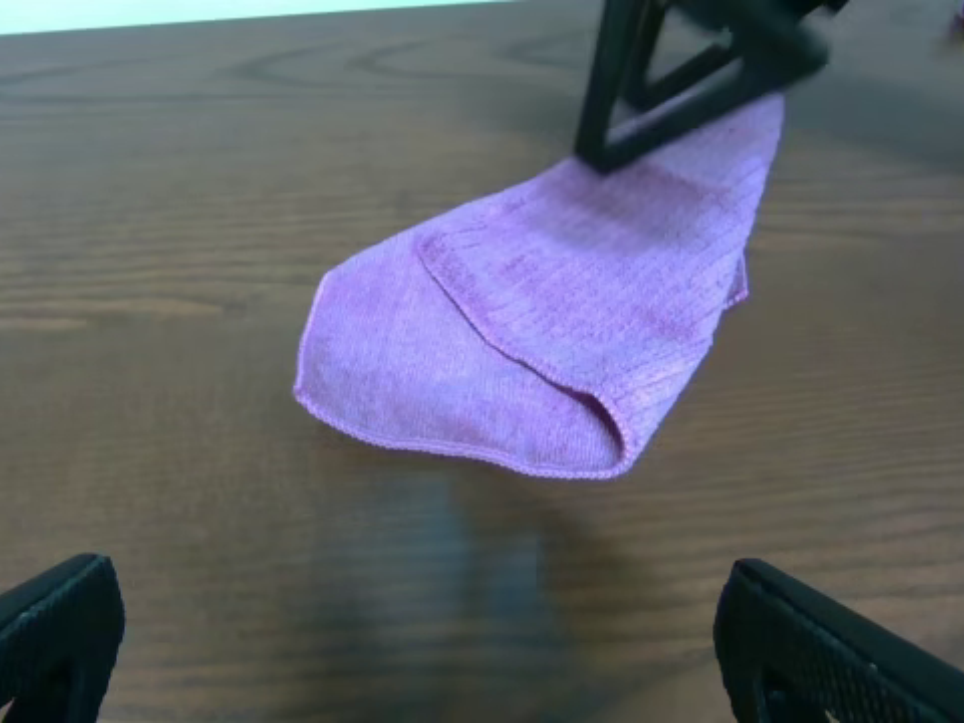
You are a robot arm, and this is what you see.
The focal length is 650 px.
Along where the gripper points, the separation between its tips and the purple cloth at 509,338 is 7.0 inches.
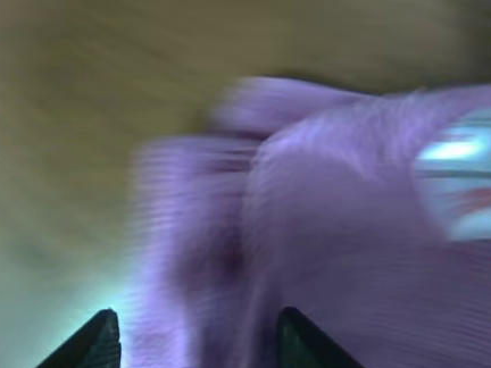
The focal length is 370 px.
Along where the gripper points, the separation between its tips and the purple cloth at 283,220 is 2.0 inches.
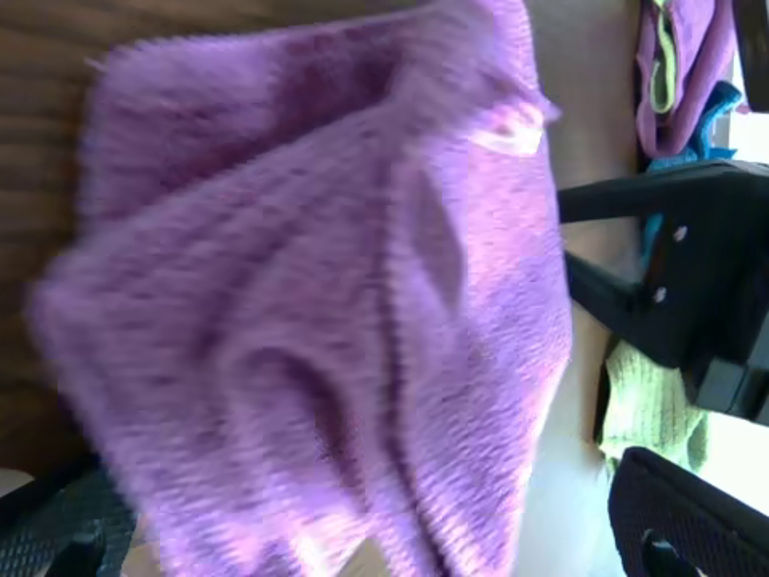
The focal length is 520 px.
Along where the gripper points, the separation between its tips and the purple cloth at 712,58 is 13.6 inches.
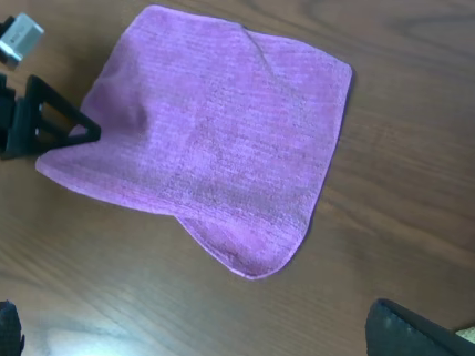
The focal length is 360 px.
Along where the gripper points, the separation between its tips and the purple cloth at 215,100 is 13.7 inches.
